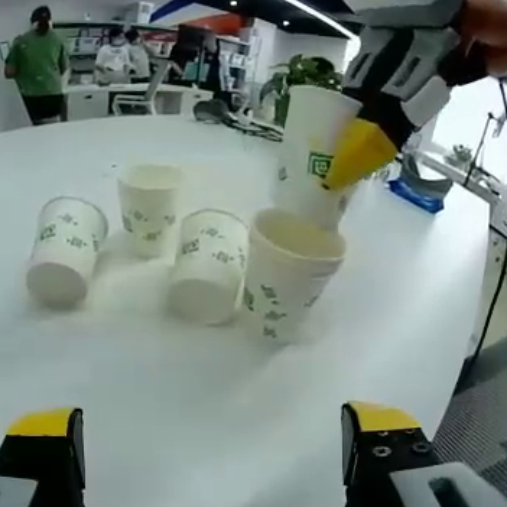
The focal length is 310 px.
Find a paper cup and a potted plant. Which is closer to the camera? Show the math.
Paper cup: at (207, 276), depth ≈ 22.8 cm
Potted plant: at (304, 70), depth ≈ 68.5 cm
Depths: 22.8 < 68.5
Answer: paper cup
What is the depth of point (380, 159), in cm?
14.9
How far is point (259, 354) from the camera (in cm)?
23.6
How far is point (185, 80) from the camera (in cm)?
346.1
